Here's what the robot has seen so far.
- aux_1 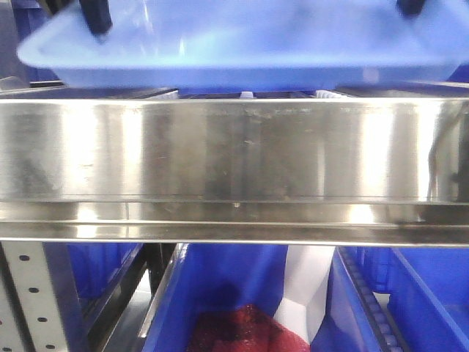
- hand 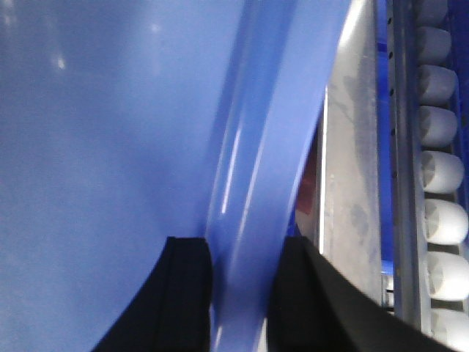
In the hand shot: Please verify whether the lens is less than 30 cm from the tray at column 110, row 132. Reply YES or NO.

YES.

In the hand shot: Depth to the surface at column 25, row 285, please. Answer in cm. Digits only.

15.9

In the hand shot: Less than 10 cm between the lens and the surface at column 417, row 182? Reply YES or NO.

NO.

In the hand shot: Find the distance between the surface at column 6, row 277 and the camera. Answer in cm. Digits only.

15.9

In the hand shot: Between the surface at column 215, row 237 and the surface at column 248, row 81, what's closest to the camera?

surface at column 215, row 237

